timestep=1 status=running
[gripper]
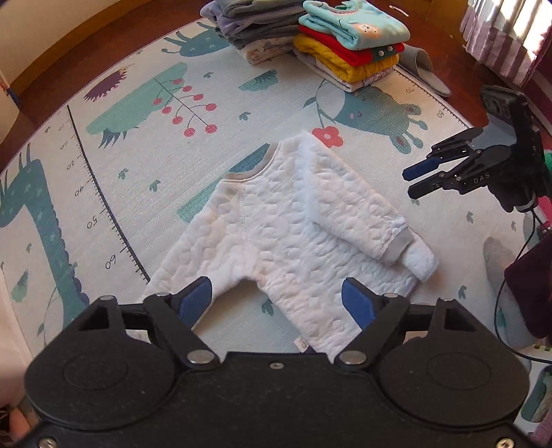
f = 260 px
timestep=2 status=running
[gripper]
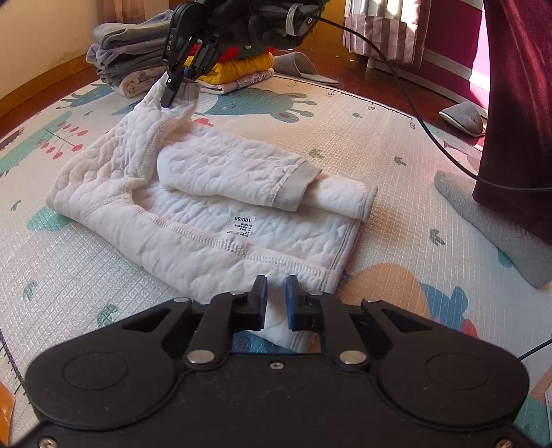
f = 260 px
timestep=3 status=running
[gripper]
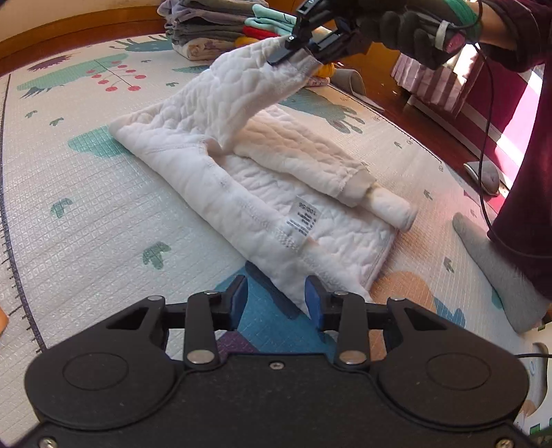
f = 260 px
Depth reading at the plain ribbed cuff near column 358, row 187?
approx. 10.5 inches
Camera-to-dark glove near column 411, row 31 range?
approx. 7.4 inches
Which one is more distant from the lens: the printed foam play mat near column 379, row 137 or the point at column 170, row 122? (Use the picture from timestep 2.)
the printed foam play mat near column 379, row 137
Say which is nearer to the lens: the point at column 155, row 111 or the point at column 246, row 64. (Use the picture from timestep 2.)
the point at column 155, row 111
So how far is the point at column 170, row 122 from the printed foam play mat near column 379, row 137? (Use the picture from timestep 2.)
approx. 13.3 inches
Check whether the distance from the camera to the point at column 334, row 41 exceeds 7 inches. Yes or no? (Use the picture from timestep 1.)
yes
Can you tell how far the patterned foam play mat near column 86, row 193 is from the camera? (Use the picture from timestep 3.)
approx. 7.8 inches
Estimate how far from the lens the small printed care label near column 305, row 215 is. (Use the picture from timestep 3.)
approx. 9.7 inches
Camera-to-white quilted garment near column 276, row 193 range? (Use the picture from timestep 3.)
approx. 10.0 inches
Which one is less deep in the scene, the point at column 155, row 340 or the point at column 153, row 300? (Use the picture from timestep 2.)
the point at column 155, row 340
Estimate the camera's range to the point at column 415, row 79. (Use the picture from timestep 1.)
approx. 21.7 inches
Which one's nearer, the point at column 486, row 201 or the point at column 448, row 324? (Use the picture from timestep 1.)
the point at column 448, row 324
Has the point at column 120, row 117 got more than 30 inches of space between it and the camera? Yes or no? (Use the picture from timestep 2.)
no
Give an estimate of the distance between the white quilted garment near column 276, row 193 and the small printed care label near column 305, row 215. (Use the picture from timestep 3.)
approx. 1.4 inches
